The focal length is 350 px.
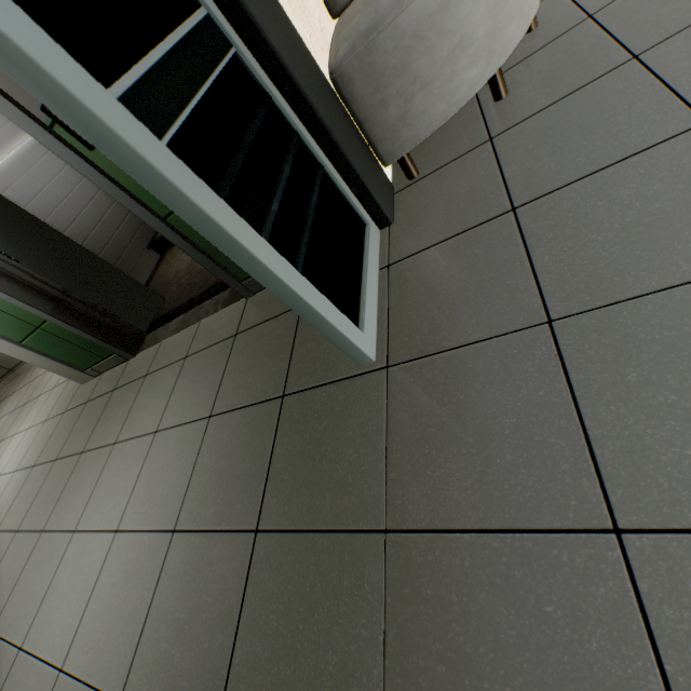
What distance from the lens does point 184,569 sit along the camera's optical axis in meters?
1.27

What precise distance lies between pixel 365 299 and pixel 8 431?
215 inches

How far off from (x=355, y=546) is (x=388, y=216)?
1315 mm

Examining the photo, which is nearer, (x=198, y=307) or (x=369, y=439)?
(x=369, y=439)

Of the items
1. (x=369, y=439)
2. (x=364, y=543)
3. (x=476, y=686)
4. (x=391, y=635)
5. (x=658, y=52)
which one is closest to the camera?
(x=476, y=686)

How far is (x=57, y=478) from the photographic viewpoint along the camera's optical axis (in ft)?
8.21

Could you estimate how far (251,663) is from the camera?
94cm

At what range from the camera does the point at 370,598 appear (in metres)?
0.84

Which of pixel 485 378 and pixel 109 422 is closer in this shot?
pixel 485 378

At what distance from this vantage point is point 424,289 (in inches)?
49.8

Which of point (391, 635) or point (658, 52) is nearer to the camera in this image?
point (391, 635)

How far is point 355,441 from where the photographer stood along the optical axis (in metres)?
1.11

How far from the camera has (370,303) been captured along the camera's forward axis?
133 centimetres

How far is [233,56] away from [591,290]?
127 centimetres

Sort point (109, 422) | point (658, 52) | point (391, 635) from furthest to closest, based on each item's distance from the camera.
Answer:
point (109, 422)
point (658, 52)
point (391, 635)

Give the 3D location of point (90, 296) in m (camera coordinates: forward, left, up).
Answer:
(2.71, 2.00, 0.38)

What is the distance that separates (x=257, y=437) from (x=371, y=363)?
57 cm

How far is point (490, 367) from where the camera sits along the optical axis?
3.15 ft

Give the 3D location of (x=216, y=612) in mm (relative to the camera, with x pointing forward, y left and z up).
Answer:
(1090, 407, -843)

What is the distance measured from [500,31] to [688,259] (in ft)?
3.90

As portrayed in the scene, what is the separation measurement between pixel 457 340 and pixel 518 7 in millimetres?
1401

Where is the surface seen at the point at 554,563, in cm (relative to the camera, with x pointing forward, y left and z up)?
(68, -41, -43)

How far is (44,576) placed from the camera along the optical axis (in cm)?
188
